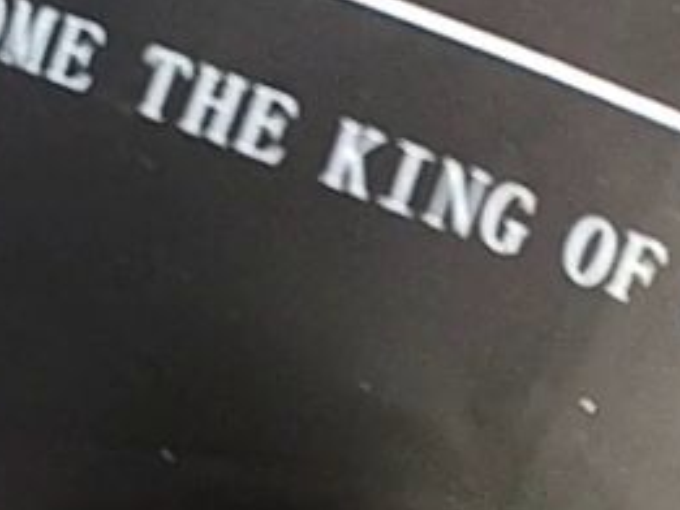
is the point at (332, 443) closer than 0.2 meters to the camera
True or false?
True

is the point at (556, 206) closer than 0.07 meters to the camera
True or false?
False

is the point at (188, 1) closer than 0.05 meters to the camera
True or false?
False

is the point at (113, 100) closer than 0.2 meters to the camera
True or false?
True

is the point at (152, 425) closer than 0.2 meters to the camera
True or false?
True

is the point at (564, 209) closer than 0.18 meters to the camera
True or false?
True

